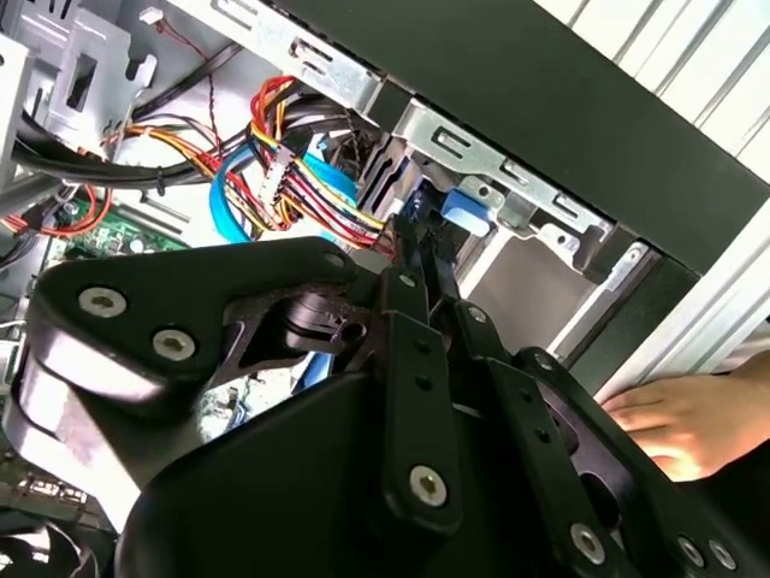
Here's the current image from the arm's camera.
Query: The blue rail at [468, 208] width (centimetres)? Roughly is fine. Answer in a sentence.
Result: The real width of the blue rail at [468, 208] is roughly 1cm.
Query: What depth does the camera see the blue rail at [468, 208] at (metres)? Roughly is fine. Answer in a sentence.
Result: Along the camera's viewing axis, the blue rail at [468, 208] is 0.16m out.
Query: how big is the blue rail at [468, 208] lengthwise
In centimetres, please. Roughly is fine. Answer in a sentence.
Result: The physical length of the blue rail at [468, 208] comes to roughly 2cm.
